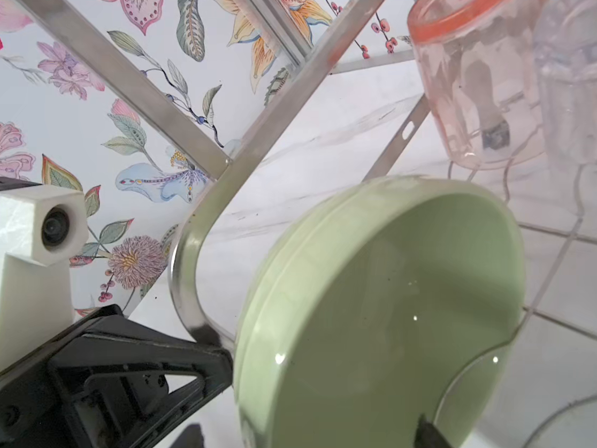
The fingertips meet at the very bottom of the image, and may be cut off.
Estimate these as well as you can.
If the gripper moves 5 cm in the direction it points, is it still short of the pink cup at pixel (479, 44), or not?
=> Yes.
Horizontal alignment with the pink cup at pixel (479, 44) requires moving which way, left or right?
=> Right.
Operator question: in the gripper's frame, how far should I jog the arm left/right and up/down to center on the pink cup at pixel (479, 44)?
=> 8.1 cm to the right and 8.7 cm up.
